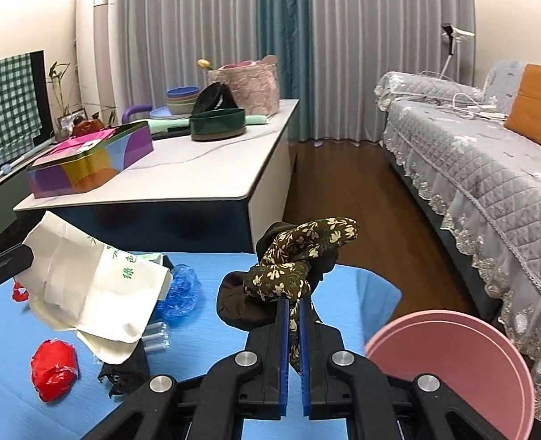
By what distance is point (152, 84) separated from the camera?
6.498ft

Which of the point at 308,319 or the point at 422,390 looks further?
the point at 308,319

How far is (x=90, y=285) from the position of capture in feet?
0.659

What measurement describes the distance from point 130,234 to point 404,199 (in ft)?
3.815

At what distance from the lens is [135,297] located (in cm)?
20.0

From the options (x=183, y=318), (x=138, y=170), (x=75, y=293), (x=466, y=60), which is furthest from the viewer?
(x=466, y=60)

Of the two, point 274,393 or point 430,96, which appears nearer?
point 274,393

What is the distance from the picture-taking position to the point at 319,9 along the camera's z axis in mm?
1561

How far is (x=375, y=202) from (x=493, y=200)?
27.52 inches

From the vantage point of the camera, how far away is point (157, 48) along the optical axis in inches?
71.78

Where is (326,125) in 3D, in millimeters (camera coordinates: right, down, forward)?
(429, -747, 2037)

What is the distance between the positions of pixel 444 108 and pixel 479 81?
86.4 centimetres

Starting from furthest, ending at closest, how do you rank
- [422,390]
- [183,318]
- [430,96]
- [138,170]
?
1. [430,96]
2. [138,170]
3. [183,318]
4. [422,390]

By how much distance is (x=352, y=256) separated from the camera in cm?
86.6

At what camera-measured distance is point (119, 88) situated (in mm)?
1747

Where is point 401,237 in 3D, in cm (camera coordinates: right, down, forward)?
(48.0, 6.0, 92.9)

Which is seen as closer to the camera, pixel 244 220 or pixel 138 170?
pixel 244 220

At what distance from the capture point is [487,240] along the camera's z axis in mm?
494

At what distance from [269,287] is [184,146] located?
554 mm

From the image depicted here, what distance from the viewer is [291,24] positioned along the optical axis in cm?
166.3

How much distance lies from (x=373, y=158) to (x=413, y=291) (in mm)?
1216

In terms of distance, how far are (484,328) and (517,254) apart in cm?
24.2

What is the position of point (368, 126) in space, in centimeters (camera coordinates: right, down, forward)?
(75.8, -75.0, 197.9)
